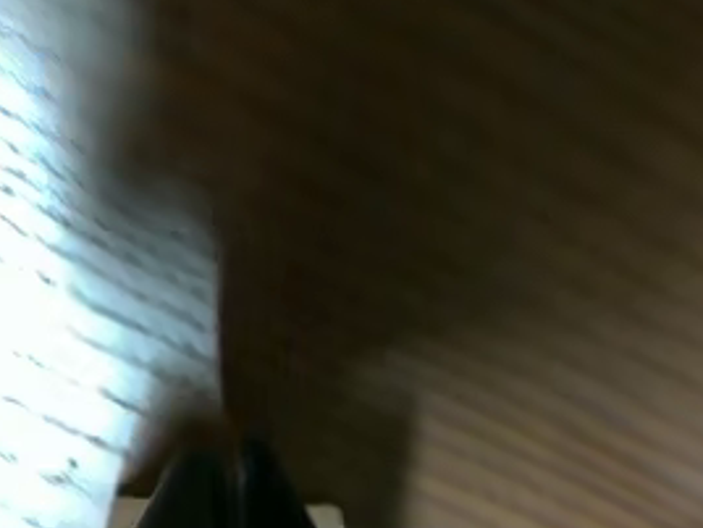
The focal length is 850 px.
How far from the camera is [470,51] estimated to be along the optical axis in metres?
0.092

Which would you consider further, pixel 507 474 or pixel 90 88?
pixel 507 474

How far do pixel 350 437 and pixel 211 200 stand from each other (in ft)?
0.123

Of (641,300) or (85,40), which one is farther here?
(641,300)

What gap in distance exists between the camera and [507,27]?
0.299ft

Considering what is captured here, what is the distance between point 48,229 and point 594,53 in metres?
0.063

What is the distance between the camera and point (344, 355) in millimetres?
108

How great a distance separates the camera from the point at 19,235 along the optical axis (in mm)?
95

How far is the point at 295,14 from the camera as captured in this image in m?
0.088

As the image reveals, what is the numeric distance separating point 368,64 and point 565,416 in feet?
0.174

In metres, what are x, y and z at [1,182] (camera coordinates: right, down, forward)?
(-0.040, -0.009, 0.092)

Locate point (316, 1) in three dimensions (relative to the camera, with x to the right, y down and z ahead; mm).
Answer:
(-4, -27, 87)

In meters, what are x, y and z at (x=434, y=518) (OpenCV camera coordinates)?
(0.011, 0.034, 0.121)

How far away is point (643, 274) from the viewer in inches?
4.21

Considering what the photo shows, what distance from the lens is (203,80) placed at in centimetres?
9.0

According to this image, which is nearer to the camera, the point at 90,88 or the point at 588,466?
the point at 90,88

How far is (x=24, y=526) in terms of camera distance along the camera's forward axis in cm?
11.5

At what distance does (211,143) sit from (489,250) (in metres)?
0.035

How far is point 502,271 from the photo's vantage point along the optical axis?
10.5cm
